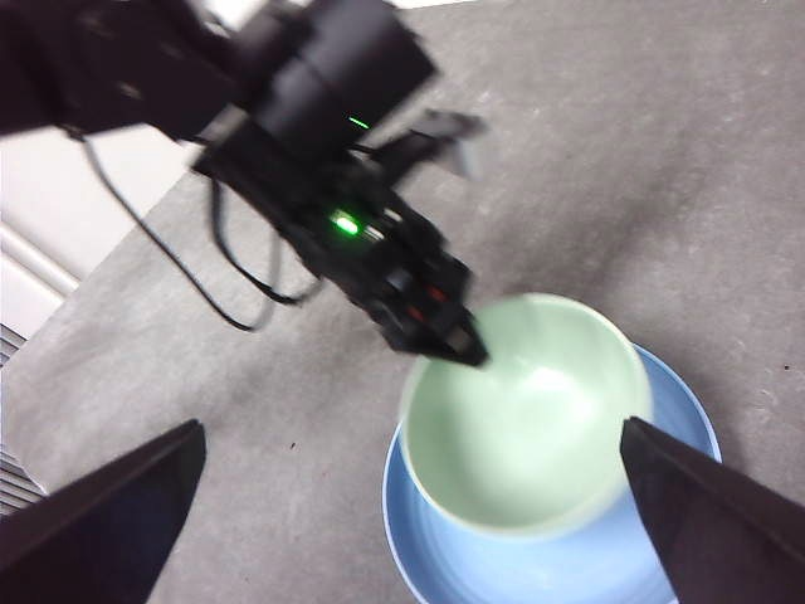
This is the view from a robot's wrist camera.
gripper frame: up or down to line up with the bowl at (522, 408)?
Down
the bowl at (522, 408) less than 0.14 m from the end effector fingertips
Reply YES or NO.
NO
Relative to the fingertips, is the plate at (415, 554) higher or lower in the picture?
Lower
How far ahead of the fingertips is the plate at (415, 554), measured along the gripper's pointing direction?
Approx. 16.1 cm
